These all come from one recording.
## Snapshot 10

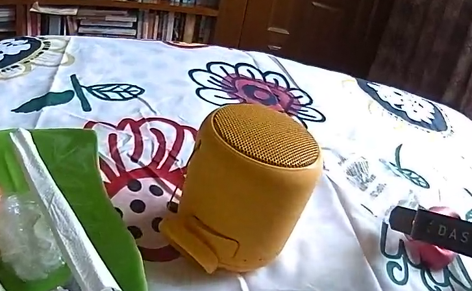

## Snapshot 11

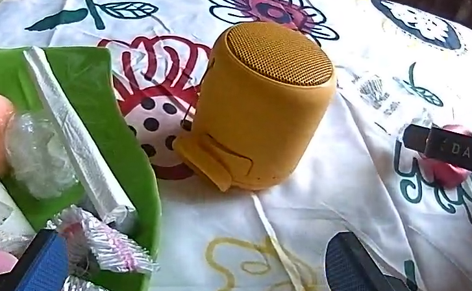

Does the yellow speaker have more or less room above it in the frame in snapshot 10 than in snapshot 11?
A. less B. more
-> B. more
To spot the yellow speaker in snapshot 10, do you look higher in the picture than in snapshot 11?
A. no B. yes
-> A. no
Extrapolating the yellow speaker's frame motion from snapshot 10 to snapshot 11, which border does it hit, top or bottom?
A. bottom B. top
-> B. top
